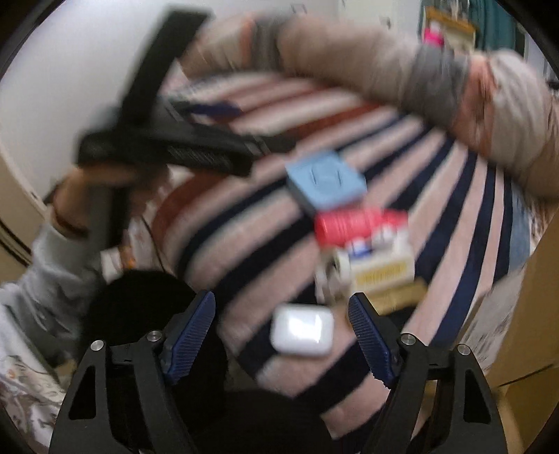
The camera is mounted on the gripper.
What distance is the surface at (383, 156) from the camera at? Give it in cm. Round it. 31 cm
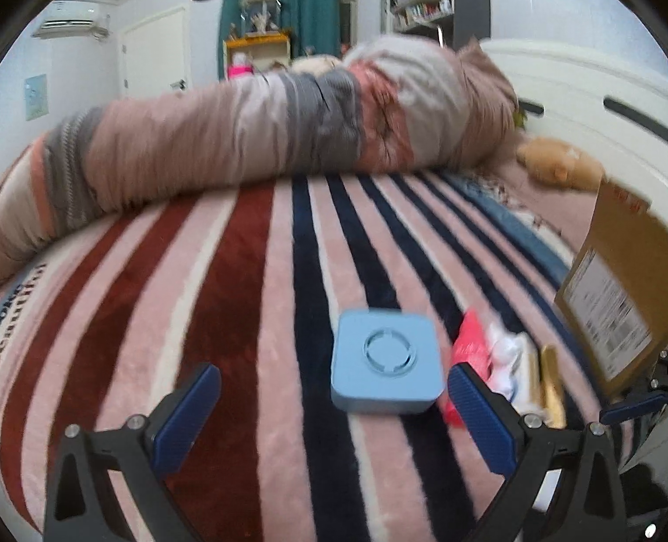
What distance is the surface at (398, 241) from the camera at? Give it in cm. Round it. 36 cm
